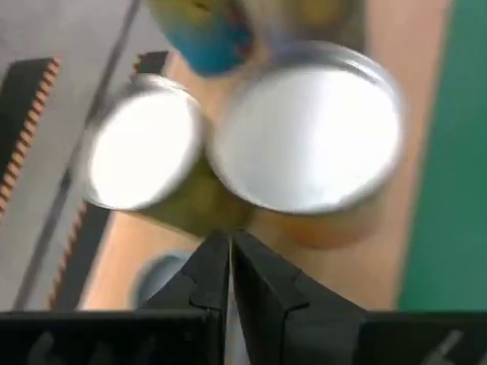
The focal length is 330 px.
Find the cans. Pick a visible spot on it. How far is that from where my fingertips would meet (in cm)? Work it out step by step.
Where the fingertips would meet: at (230, 242), depth ≈ 11.0 cm
Cans: at (309, 128), depth ≈ 11.8 cm
Ahead = object depth − fingertip depth = 11.8 − 11.0 = 0.8 cm
Right of the fingertips ≈ 3.0 cm
Down from the fingertips ≈ -4.0 cm
Total distance = √(ahead² + right² + down²) = √(0.8² + 3.0² + (-4.0)²) = 5.1 cm
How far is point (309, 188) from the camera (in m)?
0.112
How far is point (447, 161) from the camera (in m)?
0.218
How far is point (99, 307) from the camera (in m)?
0.244
